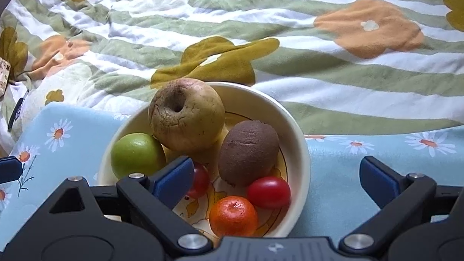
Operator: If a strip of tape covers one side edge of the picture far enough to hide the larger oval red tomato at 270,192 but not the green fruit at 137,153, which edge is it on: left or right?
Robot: right
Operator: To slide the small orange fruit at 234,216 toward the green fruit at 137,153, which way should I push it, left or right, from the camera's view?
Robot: left
